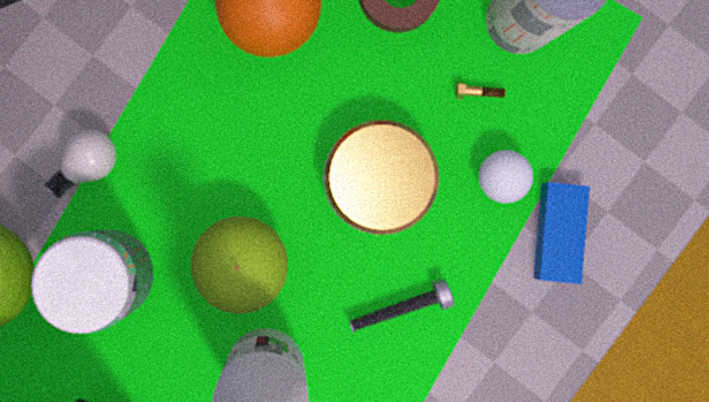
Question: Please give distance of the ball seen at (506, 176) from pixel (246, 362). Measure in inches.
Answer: 9.5 in.

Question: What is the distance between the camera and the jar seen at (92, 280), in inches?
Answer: 22.9 in.

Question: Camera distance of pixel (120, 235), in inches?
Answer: 25.2 in.

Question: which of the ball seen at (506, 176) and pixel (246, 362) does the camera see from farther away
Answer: The ball seen at (506, 176).

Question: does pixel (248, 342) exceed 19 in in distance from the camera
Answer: Yes.

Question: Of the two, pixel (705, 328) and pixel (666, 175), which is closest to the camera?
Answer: Pixel (666, 175).

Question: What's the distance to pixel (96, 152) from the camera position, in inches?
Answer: 25.5 in.

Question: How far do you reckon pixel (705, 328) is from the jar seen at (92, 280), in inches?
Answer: 42.1 in.

